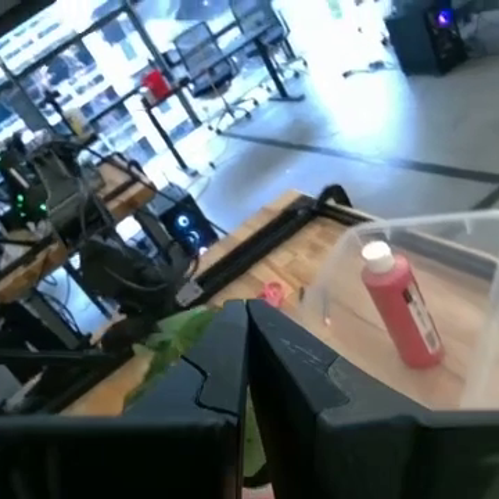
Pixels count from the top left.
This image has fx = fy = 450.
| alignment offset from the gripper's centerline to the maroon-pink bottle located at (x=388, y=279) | 17.1 centimeters to the right, 13.6 centimeters down |
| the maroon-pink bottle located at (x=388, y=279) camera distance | 45.6 centimeters |
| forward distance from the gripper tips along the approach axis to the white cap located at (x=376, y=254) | 32.7 centimeters |
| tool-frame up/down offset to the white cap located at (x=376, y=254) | 11.2 centimeters down |
